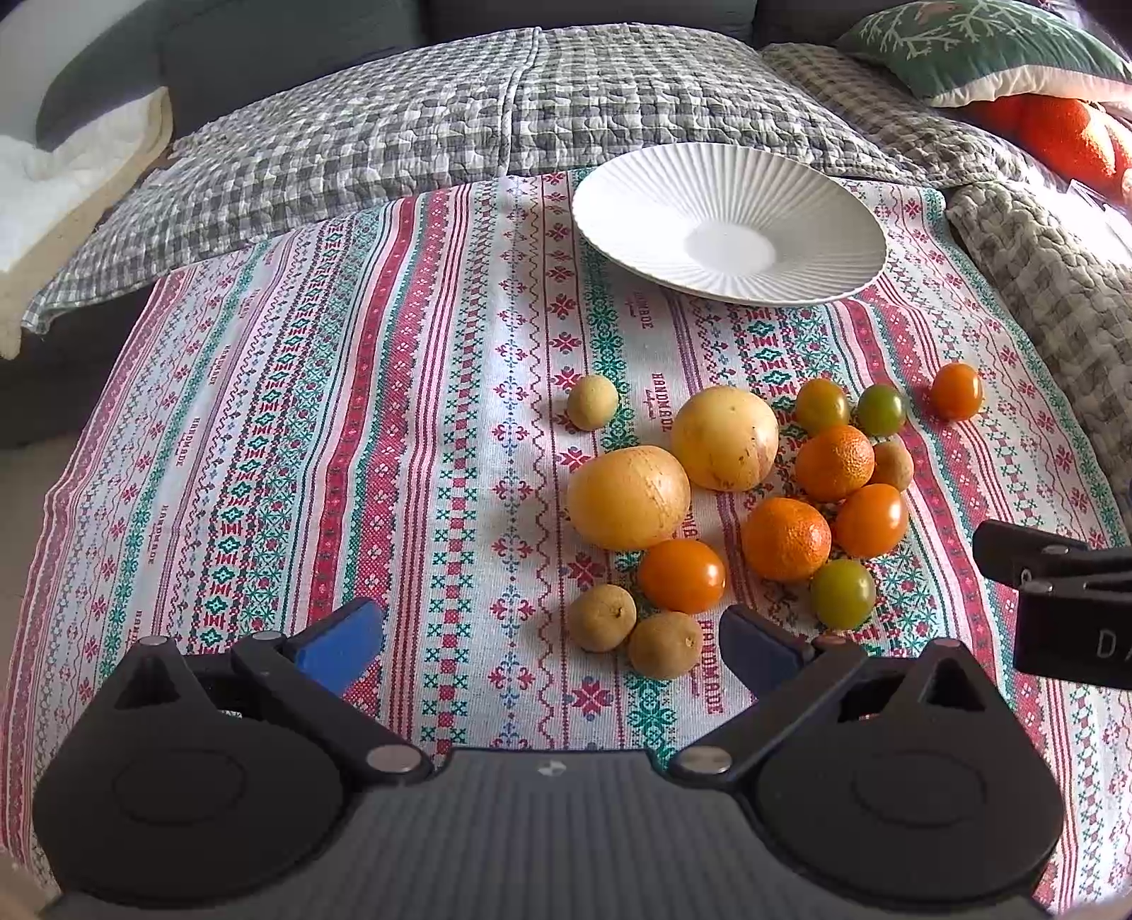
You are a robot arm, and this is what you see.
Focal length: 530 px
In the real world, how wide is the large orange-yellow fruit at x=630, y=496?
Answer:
Around 49 millimeters, I'd say.
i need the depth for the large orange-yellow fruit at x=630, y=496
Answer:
It's about 196 millimeters away.
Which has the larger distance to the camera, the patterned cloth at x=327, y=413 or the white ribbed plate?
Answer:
Farther: the white ribbed plate
